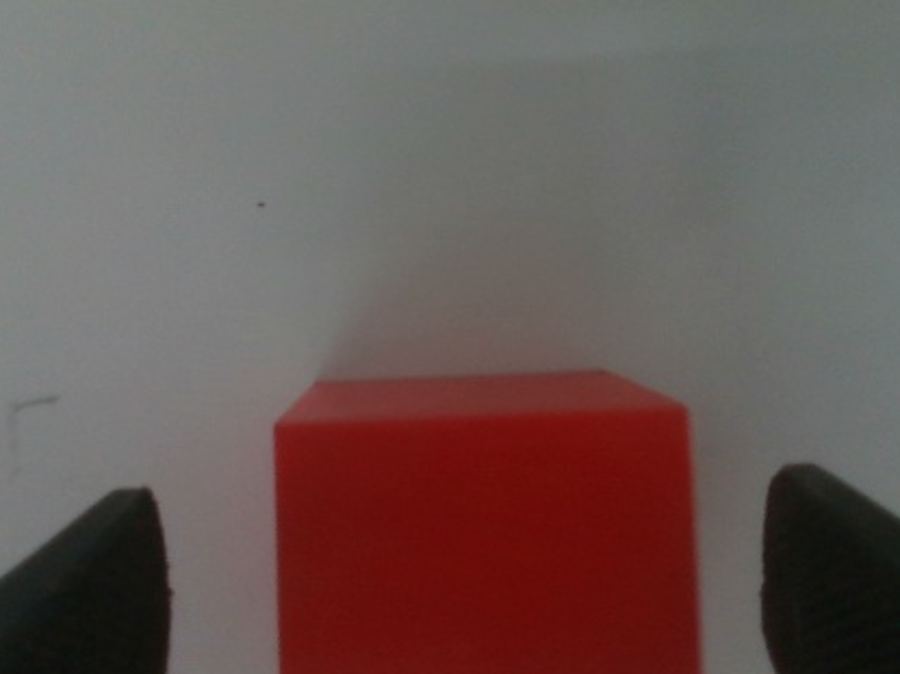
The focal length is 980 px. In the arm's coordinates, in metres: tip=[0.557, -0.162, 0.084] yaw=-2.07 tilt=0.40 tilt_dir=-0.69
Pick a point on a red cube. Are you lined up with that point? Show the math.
Red cube: at (486, 527)
Where the gripper would land: (454, 508)
Error right in the image ~ 0.005 m
Error up in the image ~ -0.003 m
Image right, in the arm's axes = (cos(yaw), sin(yaw)) = (cos(-2.07), sin(-2.07)) = (-0.479, -0.878)
Image up, in the arm's axes = (-sin(yaw), cos(yaw)) = (0.878, -0.479)
Move = error right * image right + error up * image up = 0.005 * (-0.479, -0.878) + (-0.003) * (0.878, -0.479) = (-0.005, -0.003) m
Goal = tip + move = (0.557, -0.162) + (-0.005, -0.003) = (0.552, -0.165) m
Length of the move = sqrt((-0.005)**2 + (-0.003)**2) = 0.006 m
Lined up (within 0.02 m)? 0.006 < 0.02, so yes
